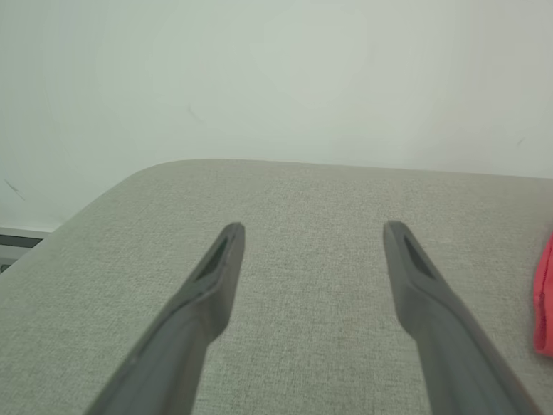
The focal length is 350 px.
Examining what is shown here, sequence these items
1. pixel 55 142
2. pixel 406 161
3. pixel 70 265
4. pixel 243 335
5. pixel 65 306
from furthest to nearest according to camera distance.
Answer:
pixel 55 142, pixel 406 161, pixel 70 265, pixel 65 306, pixel 243 335

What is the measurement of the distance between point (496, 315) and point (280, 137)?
50.4 cm

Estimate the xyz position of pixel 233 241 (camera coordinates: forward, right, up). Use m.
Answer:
(0.102, -0.012, -0.010)

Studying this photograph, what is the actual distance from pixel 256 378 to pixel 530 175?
0.637 metres

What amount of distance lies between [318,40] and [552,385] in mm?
551

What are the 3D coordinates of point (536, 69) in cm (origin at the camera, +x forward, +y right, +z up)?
(51.6, 41.7, 22.3)

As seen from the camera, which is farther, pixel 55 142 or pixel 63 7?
pixel 55 142

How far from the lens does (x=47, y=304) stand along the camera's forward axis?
276 mm

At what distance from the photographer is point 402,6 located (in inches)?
20.48

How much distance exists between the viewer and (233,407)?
0.193 m

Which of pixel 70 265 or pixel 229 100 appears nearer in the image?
pixel 70 265

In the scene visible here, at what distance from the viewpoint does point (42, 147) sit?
0.783m

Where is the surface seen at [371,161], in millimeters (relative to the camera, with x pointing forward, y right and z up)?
(643, 179, 86)

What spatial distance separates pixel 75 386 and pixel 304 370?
13.7 centimetres

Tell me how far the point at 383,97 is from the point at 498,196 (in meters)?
0.290

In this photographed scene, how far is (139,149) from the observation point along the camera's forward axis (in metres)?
0.735

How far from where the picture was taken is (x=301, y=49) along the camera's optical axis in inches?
22.88

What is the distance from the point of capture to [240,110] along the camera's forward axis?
0.651 metres

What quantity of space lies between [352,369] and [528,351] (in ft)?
0.376

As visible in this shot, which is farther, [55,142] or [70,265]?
[55,142]

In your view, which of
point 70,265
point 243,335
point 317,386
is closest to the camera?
point 317,386

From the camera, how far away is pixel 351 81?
23.12 inches

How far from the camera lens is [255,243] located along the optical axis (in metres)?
0.313
